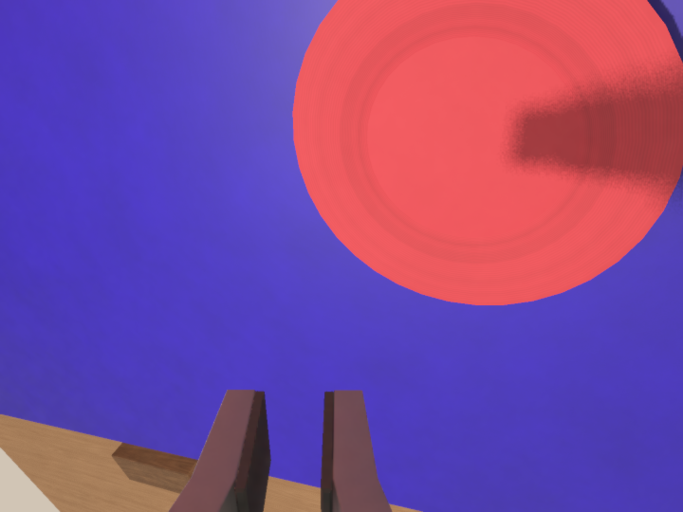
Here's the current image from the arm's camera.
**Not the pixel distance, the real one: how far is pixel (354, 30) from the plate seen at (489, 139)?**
93 millimetres.

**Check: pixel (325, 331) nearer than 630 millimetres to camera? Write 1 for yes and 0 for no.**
1

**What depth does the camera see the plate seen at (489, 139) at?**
262 millimetres.

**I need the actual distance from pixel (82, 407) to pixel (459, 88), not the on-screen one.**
716 millimetres.

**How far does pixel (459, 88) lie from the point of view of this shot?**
254 millimetres.

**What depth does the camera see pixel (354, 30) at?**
249 millimetres.

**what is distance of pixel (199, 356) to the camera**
507 millimetres.

